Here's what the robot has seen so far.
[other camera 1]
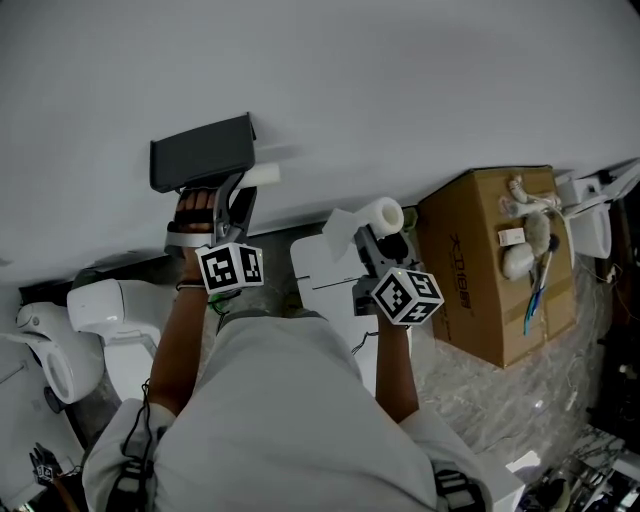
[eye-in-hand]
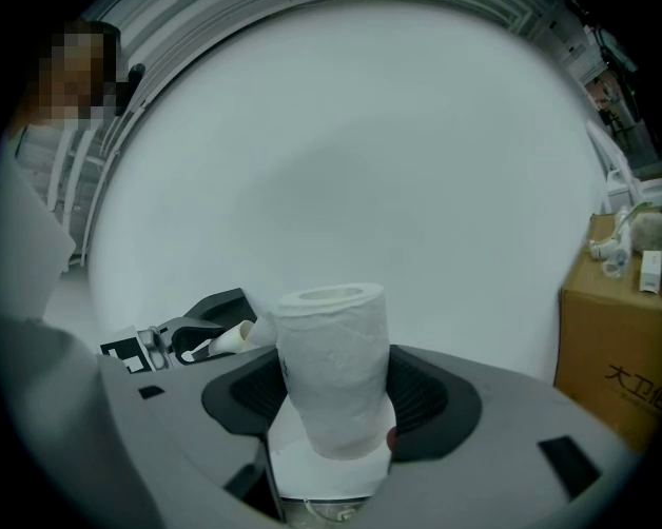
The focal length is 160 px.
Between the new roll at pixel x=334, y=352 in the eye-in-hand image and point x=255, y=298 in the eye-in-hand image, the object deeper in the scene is point x=255, y=298 in the eye-in-hand image.
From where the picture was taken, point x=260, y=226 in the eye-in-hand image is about 11.6 in away.
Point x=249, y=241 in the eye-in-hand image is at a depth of 11.8 in.
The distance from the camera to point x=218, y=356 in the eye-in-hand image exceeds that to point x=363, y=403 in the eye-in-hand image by 5.2 in.
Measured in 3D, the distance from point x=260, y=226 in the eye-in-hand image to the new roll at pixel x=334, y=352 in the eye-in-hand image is 11.2 in.
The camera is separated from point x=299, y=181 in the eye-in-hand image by 11.1 in.
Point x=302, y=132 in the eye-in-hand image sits 10.9 in from the camera.
